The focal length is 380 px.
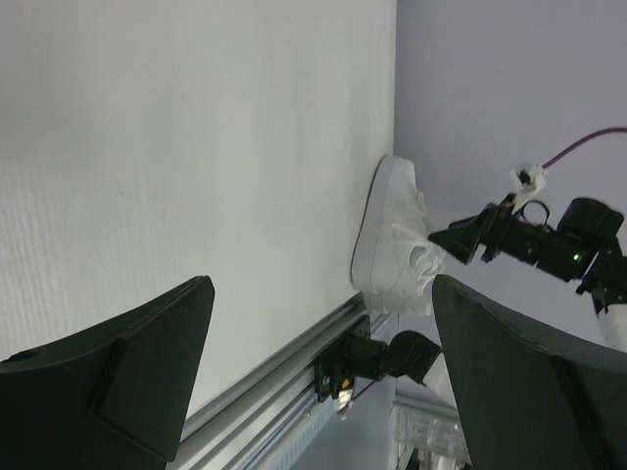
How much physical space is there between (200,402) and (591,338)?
0.746 metres

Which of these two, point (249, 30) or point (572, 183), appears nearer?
point (249, 30)

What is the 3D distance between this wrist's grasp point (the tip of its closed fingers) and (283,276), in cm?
30.2

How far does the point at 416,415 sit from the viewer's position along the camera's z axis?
0.946 metres

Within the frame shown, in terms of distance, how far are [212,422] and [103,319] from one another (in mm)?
169

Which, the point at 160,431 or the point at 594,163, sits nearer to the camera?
the point at 160,431

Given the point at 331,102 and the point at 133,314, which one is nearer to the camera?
the point at 133,314

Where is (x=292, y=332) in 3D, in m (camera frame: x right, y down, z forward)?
(-0.032, 0.120, 0.476)

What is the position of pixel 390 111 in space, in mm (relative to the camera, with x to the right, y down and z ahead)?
(140, -243, 745)

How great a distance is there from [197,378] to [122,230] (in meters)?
0.152

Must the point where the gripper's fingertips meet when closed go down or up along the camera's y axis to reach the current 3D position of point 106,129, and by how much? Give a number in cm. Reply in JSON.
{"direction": "up", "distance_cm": 8.7}

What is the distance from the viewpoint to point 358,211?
63.8 cm

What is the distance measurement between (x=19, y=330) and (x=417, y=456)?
1.250 m

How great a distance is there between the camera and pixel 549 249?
0.533 m

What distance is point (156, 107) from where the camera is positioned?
27.5 centimetres

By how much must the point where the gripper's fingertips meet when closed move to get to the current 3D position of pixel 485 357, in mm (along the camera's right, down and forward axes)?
(43, 13, -50)

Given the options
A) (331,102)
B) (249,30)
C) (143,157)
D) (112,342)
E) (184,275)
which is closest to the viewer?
(112,342)

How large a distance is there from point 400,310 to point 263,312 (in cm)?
32.4

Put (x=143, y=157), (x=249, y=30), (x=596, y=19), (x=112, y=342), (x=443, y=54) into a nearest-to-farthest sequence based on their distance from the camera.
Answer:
1. (x=112, y=342)
2. (x=143, y=157)
3. (x=249, y=30)
4. (x=596, y=19)
5. (x=443, y=54)

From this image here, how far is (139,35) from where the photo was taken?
0.258 m

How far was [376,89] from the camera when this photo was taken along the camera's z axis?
0.667m

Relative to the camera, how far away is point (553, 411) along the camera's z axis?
7.0 cm

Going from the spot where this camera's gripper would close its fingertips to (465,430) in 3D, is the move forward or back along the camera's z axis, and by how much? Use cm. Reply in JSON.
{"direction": "back", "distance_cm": 3.5}

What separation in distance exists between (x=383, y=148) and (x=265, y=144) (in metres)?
0.383

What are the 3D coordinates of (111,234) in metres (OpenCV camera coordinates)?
(-0.138, -0.001, 0.253)

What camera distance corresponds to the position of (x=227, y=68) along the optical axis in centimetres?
33.7

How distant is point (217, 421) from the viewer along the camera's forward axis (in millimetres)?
368
